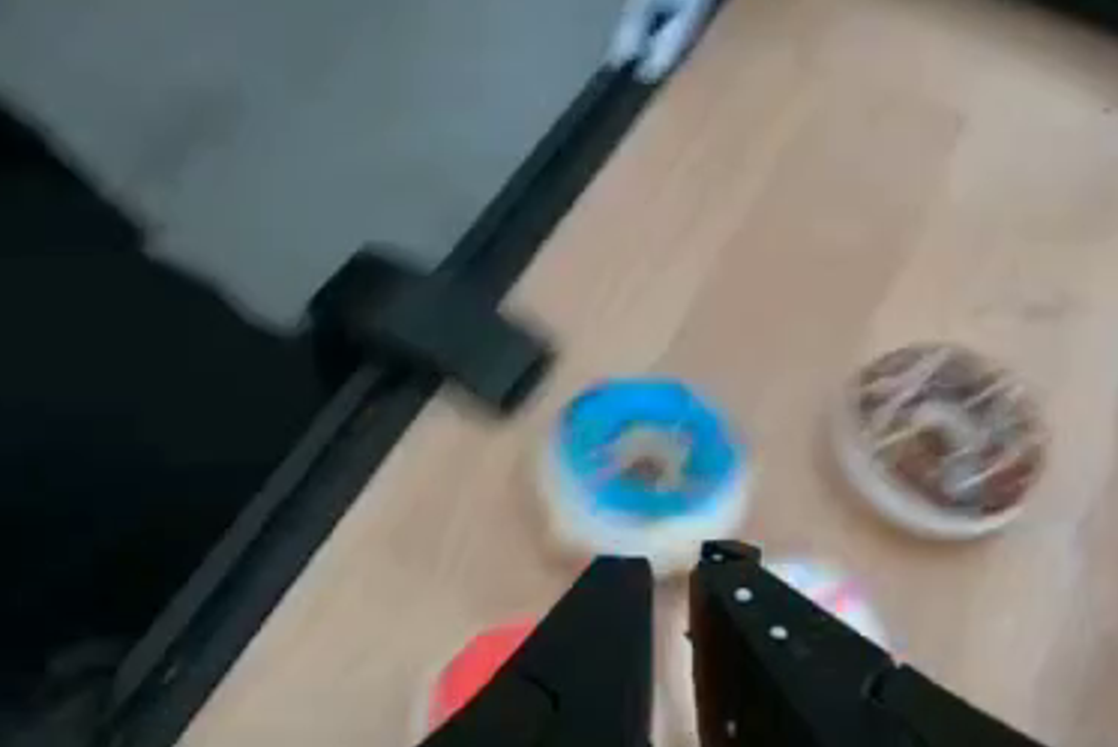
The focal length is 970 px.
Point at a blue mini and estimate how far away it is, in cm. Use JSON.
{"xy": [645, 448], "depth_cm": 20.4}
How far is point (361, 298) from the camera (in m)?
0.226
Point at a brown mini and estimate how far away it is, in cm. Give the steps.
Pixel: (951, 430)
Opposite edges: (866, 366), (1014, 514)
Span in the image = sqrt((1014 - 866)**2 + (514 - 366)**2) = 209 px
Physical span ~ 4.6 cm
Depth = focal length * physical span / span in the image = 970 * 4.6 / 209 = 21.3 cm
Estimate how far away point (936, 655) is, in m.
0.203
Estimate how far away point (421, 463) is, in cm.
21.3
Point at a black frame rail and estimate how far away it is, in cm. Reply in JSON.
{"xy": [424, 334], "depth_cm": 22.3}
